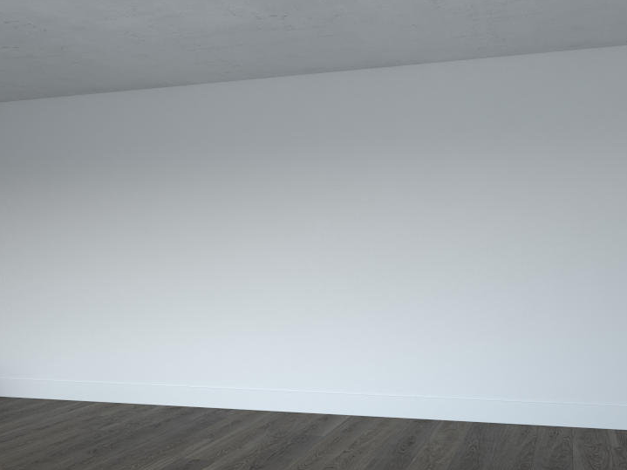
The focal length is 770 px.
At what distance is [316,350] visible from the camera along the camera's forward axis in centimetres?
733

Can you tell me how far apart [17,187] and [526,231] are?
538 centimetres

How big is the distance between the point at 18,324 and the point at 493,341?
5014 mm

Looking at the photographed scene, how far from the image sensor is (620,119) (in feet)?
21.4

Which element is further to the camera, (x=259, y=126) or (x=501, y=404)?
(x=259, y=126)

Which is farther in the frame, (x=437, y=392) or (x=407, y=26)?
(x=437, y=392)

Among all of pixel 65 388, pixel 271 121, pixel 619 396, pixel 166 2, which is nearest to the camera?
pixel 166 2

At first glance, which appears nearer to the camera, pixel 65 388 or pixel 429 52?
pixel 429 52

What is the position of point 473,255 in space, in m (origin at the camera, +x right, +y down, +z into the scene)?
(1.42, 0.18, 6.89)

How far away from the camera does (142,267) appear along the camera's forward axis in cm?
793

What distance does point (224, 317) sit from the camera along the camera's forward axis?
25.0ft

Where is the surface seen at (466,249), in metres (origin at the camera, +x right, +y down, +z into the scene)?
(1.36, 0.13, 6.91)

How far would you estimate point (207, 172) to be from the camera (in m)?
7.72

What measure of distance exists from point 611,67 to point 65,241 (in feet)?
18.5

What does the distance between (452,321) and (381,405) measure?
1009 mm

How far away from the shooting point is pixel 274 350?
7460 mm

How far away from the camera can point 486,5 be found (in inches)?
213

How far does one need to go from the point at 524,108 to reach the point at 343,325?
2.56m

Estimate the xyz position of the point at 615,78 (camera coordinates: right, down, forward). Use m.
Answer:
(2.57, -1.34, 6.55)

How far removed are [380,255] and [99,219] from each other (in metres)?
3.03

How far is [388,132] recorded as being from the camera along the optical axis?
23.5ft

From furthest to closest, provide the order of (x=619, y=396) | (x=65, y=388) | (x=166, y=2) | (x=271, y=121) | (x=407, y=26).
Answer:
(x=65, y=388)
(x=271, y=121)
(x=619, y=396)
(x=407, y=26)
(x=166, y=2)

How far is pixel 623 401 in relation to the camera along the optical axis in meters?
6.48
